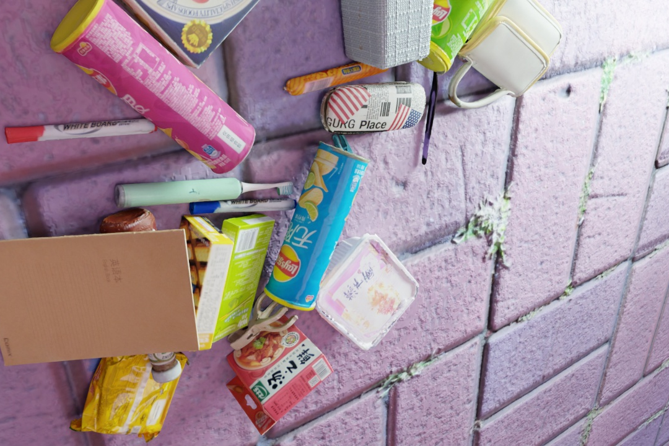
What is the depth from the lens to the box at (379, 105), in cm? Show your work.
Edge pixels: (320, 111), (425, 104)
Actual span parallel to the image plane ~ 13.9 cm
Apparent span = sqrt((425 - 320)**2 + (111 - 104)**2) = 105 px
Focal length ~ 570 px
Distance = focal length * actual span / apparent span = 570 * 13.9 / 105 = 75.5 cm
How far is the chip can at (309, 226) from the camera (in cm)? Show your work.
Edge pixels: (345, 149), (285, 306)
Actual span parallel to the image plane ~ 21.8 cm
Apparent span = sqrt((345 - 285)**2 + (306 - 149)**2) = 168 px
Distance = focal length * actual span / apparent span = 570 * 21.8 / 168 = 74.0 cm
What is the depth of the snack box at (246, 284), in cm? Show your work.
Edge pixels: (251, 214), (217, 341)
Actual span parallel to the image plane ~ 16.6 cm
Apparent span = sqrt((251 - 217)**2 + (341 - 214)**2) = 131 px
Distance = focal length * actual span / apparent span = 570 * 16.6 / 131 = 72.2 cm
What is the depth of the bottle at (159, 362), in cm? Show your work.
Edge pixels: (118, 211), (179, 377)
Actual span parallel to the image plane ~ 20.1 cm
Apparent span = sqrt((179 - 118)**2 + (377 - 211)**2) = 177 px
Distance = focal length * actual span / apparent span = 570 * 20.1 / 177 = 64.7 cm
